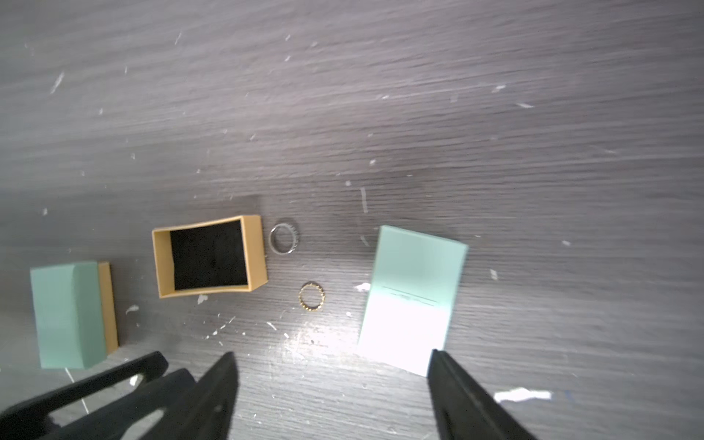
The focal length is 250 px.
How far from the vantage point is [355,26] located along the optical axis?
0.562 ft

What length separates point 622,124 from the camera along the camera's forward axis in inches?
5.40

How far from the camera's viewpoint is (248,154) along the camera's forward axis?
0.635ft

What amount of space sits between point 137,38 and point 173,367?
274 millimetres

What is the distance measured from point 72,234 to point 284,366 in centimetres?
24.7

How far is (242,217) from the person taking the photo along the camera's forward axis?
0.569ft

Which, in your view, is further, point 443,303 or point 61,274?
point 61,274

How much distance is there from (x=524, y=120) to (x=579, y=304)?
0.107 metres

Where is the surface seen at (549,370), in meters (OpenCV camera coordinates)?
(0.126, 0.084, 0.148)

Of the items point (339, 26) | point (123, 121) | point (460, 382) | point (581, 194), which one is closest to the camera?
point (460, 382)

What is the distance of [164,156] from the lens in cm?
21.3

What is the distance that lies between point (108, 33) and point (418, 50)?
279 mm

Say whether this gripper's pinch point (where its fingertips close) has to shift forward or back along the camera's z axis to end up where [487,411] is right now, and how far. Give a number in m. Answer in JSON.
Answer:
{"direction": "back", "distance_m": 0.032}

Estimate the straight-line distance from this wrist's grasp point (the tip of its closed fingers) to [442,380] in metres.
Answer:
0.036

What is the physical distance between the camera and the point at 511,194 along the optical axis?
151mm

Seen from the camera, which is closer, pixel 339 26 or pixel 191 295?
pixel 339 26

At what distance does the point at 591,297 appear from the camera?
142 millimetres

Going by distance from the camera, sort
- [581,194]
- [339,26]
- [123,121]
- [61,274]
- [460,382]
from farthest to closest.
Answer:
1. [123,121]
2. [61,274]
3. [339,26]
4. [581,194]
5. [460,382]

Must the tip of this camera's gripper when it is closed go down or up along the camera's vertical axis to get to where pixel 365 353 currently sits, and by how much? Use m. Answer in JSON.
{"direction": "down", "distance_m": 0.028}

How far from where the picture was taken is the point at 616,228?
0.455 feet

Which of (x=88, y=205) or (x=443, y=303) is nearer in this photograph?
(x=443, y=303)

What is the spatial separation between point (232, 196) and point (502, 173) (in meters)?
0.193

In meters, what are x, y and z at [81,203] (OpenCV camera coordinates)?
(-0.253, -0.017, 0.239)

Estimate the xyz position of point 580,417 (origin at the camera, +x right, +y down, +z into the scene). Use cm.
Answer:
(14.2, 10.7, 14.5)

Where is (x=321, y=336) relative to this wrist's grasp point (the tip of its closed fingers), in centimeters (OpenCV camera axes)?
(-1.5, 2.9, 8.8)

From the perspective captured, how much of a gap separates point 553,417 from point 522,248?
96 millimetres

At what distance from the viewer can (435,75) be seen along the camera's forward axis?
0.160 m
